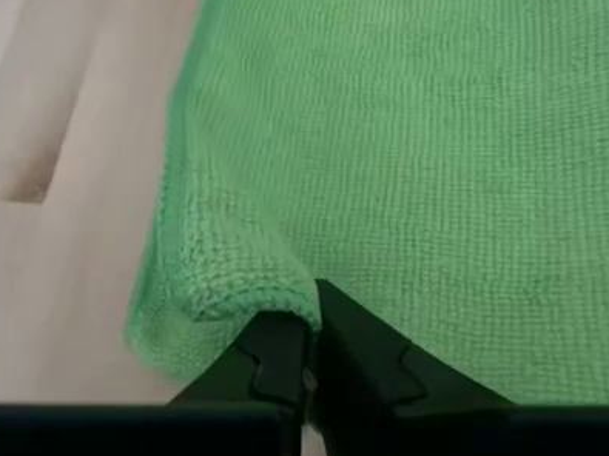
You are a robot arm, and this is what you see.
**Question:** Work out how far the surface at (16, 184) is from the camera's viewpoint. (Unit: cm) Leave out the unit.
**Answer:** 17.7

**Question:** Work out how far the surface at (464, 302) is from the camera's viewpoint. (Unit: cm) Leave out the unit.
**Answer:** 12.7

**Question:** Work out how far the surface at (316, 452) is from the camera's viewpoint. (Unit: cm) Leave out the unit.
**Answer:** 13.0

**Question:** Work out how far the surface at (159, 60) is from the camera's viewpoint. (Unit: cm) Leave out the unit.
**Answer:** 17.9

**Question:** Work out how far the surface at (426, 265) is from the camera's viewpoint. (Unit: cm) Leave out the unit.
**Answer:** 13.1

